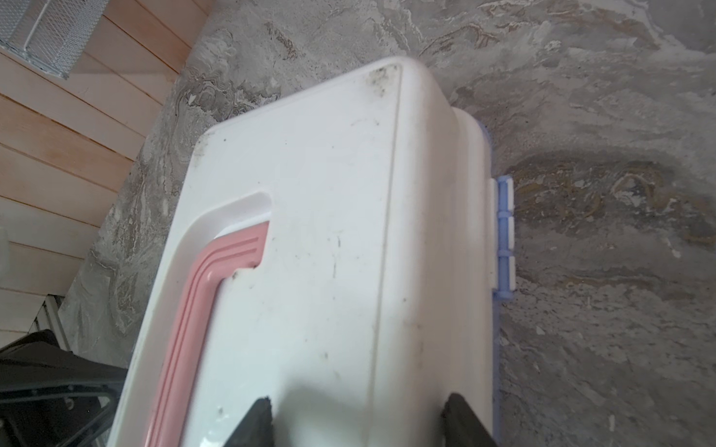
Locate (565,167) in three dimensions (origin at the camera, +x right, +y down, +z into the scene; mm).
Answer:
(123, -31, 197)

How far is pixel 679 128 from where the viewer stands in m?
0.17

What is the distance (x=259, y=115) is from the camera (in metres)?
0.15

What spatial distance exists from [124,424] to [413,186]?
0.14 metres

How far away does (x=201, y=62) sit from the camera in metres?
0.55

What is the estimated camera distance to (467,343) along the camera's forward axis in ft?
0.35

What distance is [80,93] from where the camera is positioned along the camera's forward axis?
55.8 cm

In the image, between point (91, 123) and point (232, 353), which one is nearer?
point (232, 353)

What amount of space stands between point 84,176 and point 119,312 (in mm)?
317

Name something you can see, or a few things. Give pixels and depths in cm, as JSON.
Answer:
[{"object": "hinge", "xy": [504, 233], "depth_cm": 13.5}]

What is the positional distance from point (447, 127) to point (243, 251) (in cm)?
9.0

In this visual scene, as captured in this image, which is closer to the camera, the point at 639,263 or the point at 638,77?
the point at 639,263

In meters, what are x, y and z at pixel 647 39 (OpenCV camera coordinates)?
(0.169, -0.100, 0.197)

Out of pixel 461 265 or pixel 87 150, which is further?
pixel 87 150

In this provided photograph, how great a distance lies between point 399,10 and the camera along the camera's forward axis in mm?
323

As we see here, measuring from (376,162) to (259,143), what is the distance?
0.06 meters

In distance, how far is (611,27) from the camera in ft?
0.69

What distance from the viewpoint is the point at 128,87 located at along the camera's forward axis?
606mm
